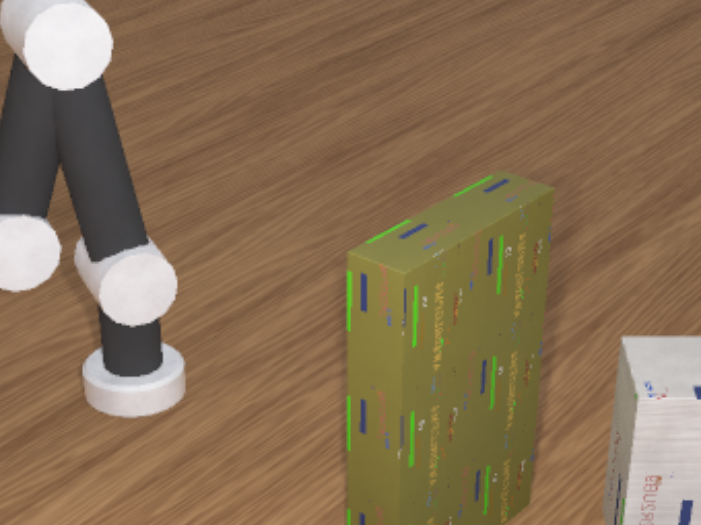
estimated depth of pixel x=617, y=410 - 4.1 ft
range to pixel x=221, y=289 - 5.5 ft
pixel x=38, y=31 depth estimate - 4.1 ft
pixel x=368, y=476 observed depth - 3.8 ft
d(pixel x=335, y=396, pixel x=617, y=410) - 1.1 ft
